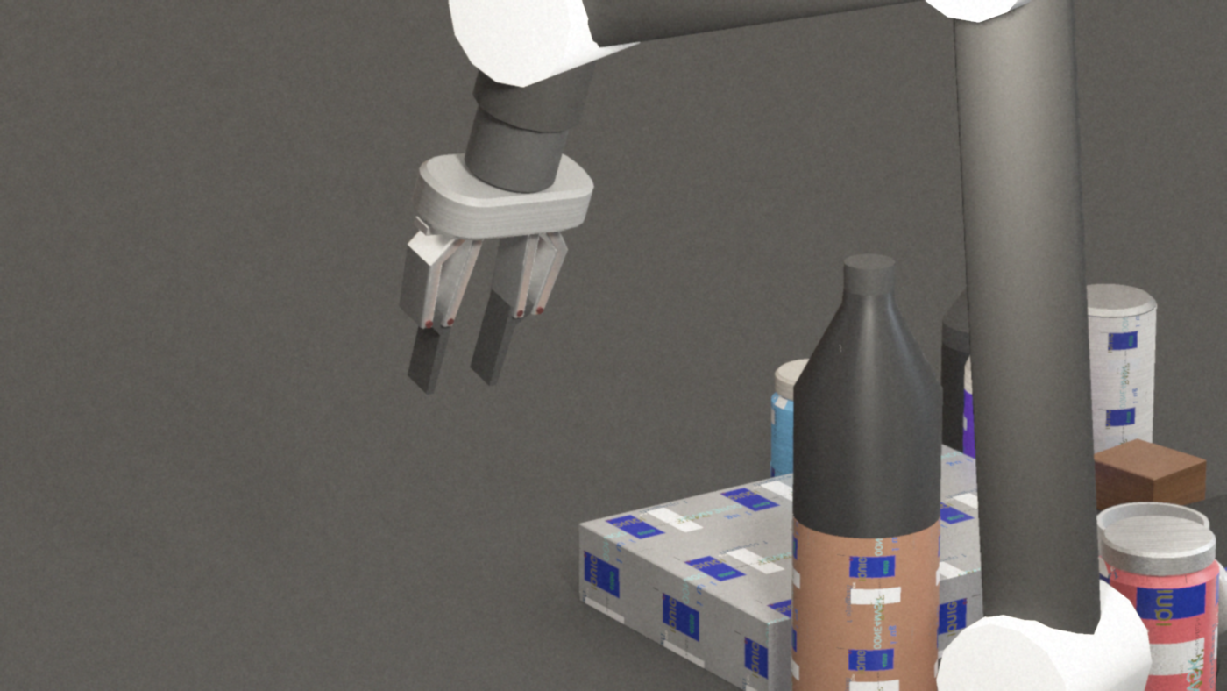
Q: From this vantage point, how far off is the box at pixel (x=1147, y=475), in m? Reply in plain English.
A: From the viewpoint of this photo, the box at pixel (x=1147, y=475) is 3.30 m away.
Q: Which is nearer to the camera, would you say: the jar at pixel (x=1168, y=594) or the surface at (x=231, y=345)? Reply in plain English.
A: In this photo, of the jar at pixel (x=1168, y=594) and the surface at (x=231, y=345), the one closer to the camera is the jar at pixel (x=1168, y=594).
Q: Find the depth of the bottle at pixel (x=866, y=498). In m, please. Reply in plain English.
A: Measured from the camera, the bottle at pixel (x=866, y=498) is 2.84 m away.
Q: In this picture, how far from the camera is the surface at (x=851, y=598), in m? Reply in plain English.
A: The depth at the surface at (x=851, y=598) is 2.86 m.
